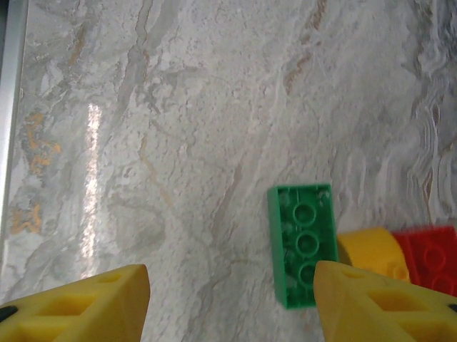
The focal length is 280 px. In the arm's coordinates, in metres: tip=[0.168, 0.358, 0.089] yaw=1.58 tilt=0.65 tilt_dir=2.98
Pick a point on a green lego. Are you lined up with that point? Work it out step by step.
Green lego: pixel (300, 209)
Where the gripper would land if lowered vertically: (215, 255)
Offset right in the picture ≈ 0.045 m
Offset up in the picture ≈ 0.025 m
Picture right, in the arm's axes = (cos(yaw), sin(yaw)) = (cos(1.58), sin(1.58)) = (-0.009, 1.000)
Picture up, in the arm's axes = (-sin(yaw), cos(yaw)) = (-1.000, -0.009)
Move = offset right × picture right + offset up × picture up = 0.045 × (-0.009, 1.000) + 0.025 × (-1.000, -0.009) = (-0.025, 0.045) m
New position = tip + move = (0.168, 0.358) + (-0.025, 0.045) = (0.143, 0.403) m
Distance to move = √((-0.025)² + 0.045²) = 0.051 m
Lined up (within 0.02 m)? 0.051 ≥ 0.02, so no
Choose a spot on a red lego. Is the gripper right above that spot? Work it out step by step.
Red lego: pixel (429, 249)
Where the gripper would land if lowered vertically: (215, 255)
Offset right in the picture ≈ 0.118 m
Offset up in the picture ≈ 0.002 m
Picture right, in the arm's axes = (cos(yaw), sin(yaw)) = (cos(1.58), sin(1.58)) = (-0.009, 1.000)
Picture up, in the arm's axes = (-sin(yaw), cos(yaw)) = (-1.000, -0.009)
Move = offset right × picture right + offset up × picture up = 0.118 × (-0.009, 1.000) + 0.002 × (-1.000, -0.009) = (-0.003, 0.118) m
New position = tip + move = (0.168, 0.358) + (-0.003, 0.118) = (0.165, 0.476) m
Distance to move = √((-0.003)² + 0.118²) = 0.118 m
Lined up (within 0.02 m)? 0.118 ≥ 0.02, so no
